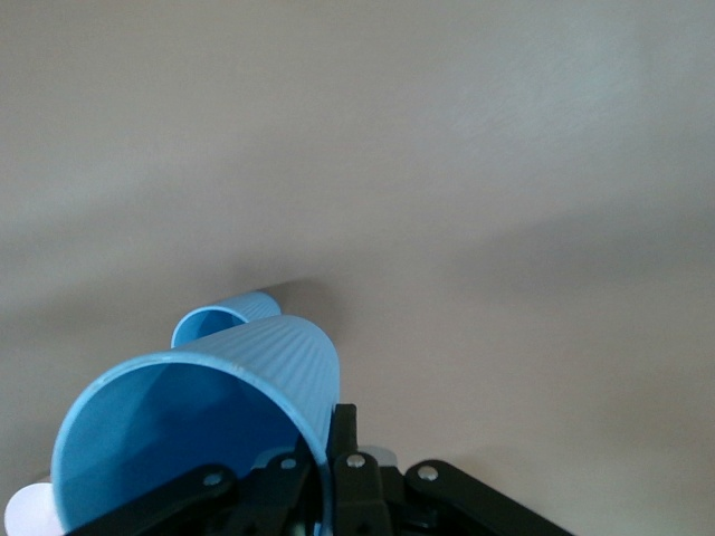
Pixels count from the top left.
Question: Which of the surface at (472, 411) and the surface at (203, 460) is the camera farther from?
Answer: The surface at (472, 411)

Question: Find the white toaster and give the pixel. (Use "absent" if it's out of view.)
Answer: absent

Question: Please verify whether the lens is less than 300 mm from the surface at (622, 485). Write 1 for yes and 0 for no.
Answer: 0

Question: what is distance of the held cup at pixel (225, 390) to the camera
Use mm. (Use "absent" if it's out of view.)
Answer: 207 mm

